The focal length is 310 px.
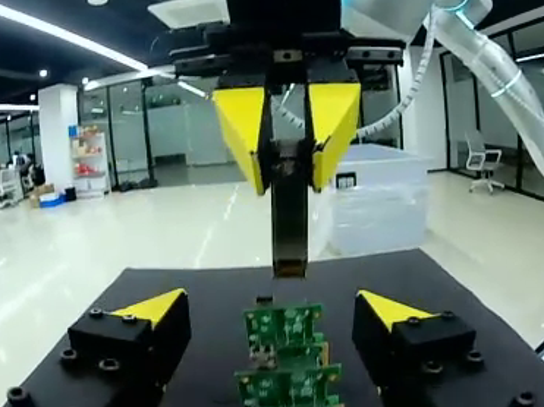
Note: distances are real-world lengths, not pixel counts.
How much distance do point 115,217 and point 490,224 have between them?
4698mm

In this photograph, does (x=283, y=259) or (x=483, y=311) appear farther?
(x=483, y=311)

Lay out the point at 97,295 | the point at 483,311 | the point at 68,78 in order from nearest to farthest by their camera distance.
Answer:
the point at 483,311 < the point at 97,295 < the point at 68,78

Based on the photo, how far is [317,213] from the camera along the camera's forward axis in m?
2.607

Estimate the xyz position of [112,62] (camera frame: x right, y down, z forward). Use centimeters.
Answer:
(-299.4, -255.7, 473.1)

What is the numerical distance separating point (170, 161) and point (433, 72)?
5170mm

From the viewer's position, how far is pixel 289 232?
0.373 feet

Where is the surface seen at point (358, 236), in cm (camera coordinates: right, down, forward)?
(68.4, 26.8, 238.2)

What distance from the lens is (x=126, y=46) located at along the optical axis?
4.126 metres

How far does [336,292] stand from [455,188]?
15.369ft

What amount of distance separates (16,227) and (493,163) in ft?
24.055

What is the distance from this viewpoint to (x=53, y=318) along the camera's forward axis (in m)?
1.624

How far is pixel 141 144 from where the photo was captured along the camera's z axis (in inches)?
215.86

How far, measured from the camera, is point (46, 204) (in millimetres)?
4674

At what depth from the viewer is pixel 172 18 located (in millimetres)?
3207

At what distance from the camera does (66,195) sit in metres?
5.070

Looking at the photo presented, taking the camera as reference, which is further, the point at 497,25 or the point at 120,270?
the point at 497,25

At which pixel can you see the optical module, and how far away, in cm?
(288, 217), 11.3 cm
